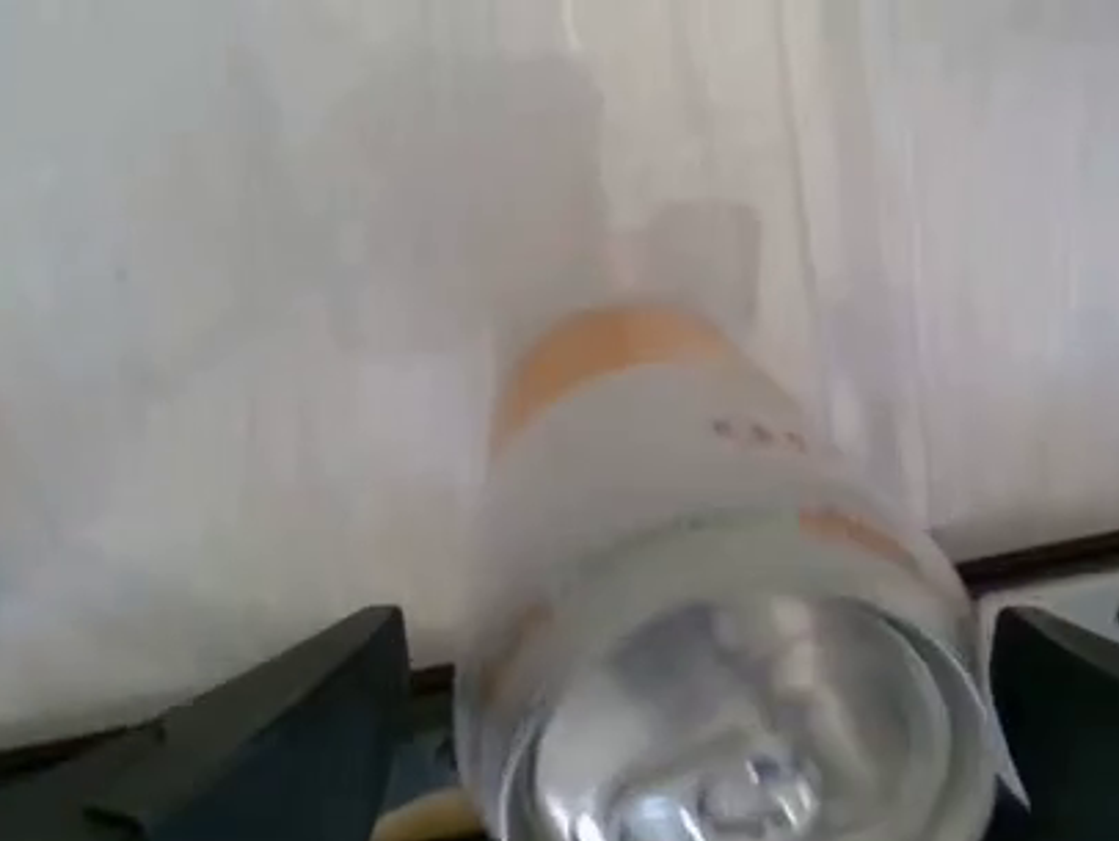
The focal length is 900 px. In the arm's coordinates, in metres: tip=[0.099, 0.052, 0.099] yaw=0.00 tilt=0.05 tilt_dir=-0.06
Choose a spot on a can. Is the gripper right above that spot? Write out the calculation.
Can: at (778, 812)
Spot straight below the gripper: (719, 645)
Gap right in the picture ≈ 0.006 m
Gap up in the picture ≈ -0.017 m
Picture right, in the arm's axes = (cos(yaw), sin(yaw)) = (cos(0.00), sin(0.00)) = (1.000, 0.000)
Picture up, in the arm's axes = (-sin(yaw), cos(yaw)) = (0.000, 1.000)
Move = gap right × picture right + gap up × picture up = 0.006 × (1.000, 0.000) + (-0.017) × (0.000, 1.000) = (0.006, -0.017) m
New position = tip + move = (0.099, 0.052) + (0.006, -0.017) = (0.105, 0.035) m
Distance to move = √(0.006² + (-0.017)²) = 0.018 m
Lined up (within 0.02 m)? 0.018 < 0.02, so yes
